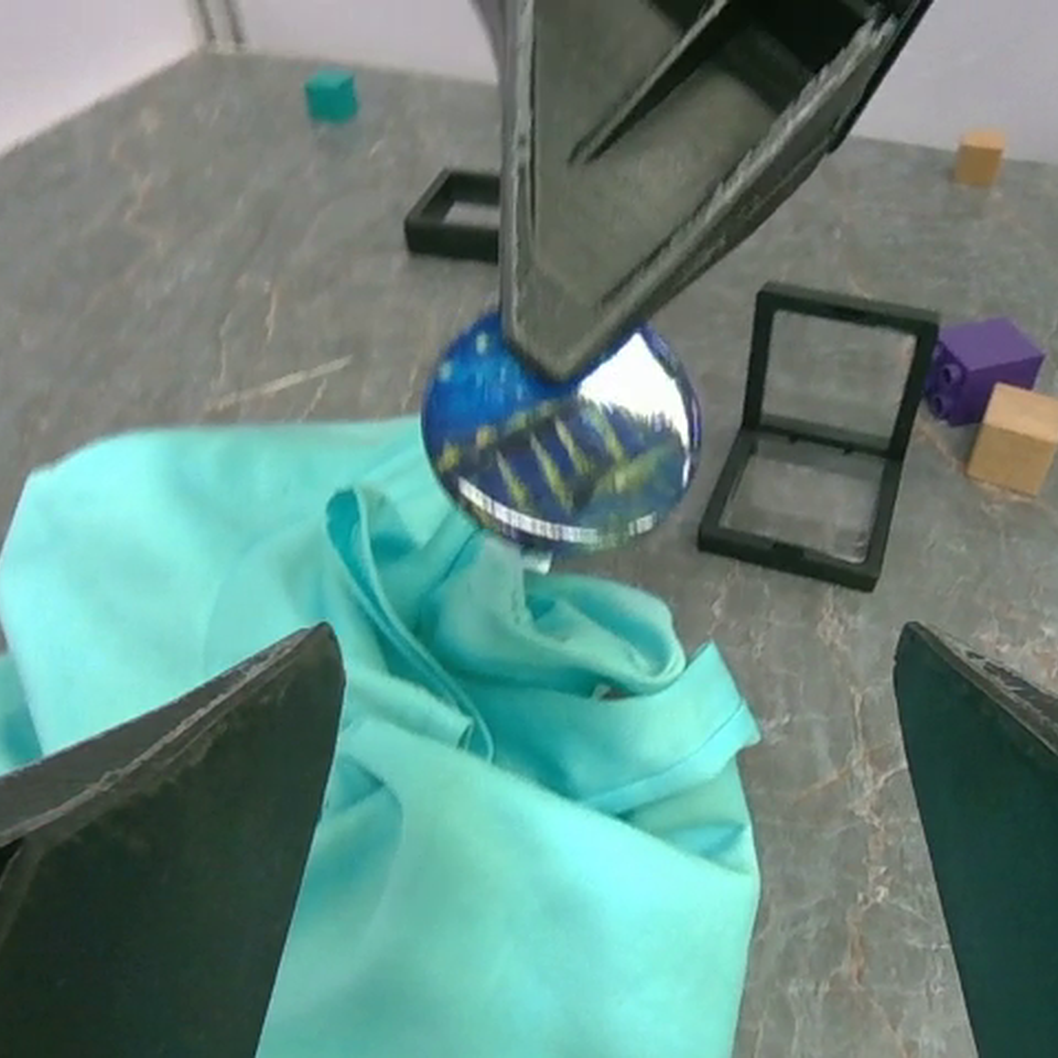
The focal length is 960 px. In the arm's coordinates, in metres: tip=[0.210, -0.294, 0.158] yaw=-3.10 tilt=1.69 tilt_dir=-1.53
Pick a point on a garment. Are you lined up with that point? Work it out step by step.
Garment: pixel (523, 924)
Where the gripper would land if it went straight down: (633, 932)
Gap right in the picture ≈ -0.024 m
Gap up in the picture ≈ -0.001 m
Picture right, in the arm's axes = (cos(yaw), sin(yaw)) = (cos(-3.10), sin(-3.10)) = (-0.999, -0.042)
Picture up, in the arm's axes = (-sin(yaw), cos(yaw)) = (0.042, -0.999)
Move = gap right · picture right + gap up · picture up = -0.024 · (-0.999, -0.042) + (-0.001) · (0.042, -0.999) = (0.024, 0.002) m
New position = tip + move = (0.210, -0.294) + (0.024, 0.002) = (0.234, -0.292) m
Distance to move = √(0.024² + 0.002²) = 0.024 m
Lined up (within 0.02 m)? 0.024 ≥ 0.02, so no
